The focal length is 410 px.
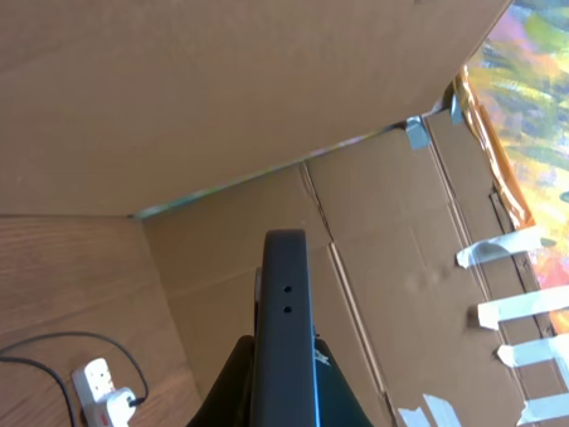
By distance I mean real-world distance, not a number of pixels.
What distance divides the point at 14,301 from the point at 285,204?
1.951ft

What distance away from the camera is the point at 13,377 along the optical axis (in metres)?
0.532

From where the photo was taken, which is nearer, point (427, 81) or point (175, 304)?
point (427, 81)

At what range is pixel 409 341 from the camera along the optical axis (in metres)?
0.968

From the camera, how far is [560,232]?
954 mm

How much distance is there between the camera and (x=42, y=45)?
28.1 cm

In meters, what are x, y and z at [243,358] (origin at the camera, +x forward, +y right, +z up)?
(0.079, -0.008, -0.028)

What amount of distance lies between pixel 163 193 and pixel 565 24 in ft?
3.401

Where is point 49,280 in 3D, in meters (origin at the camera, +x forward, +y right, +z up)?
(0.660, -0.378, -0.107)

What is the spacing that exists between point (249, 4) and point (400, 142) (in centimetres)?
73.6

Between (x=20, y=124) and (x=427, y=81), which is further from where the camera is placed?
(x=427, y=81)

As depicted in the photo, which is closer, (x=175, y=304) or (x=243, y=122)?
(x=243, y=122)

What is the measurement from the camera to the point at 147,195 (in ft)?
2.741

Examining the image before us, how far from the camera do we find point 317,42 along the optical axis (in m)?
0.424

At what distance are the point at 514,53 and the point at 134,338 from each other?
108.9cm

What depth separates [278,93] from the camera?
1.710 feet

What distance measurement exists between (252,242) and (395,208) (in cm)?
35.9

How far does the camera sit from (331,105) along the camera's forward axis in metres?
0.655

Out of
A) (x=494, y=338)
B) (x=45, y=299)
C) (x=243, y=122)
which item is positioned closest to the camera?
(x=243, y=122)

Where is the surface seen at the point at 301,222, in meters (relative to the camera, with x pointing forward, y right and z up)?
(1.002, 0.042, -0.021)

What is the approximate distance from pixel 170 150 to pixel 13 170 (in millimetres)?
198

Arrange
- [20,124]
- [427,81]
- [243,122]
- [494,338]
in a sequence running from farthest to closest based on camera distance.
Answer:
[494,338] > [427,81] > [243,122] > [20,124]

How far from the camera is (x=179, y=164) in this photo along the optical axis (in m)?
0.688
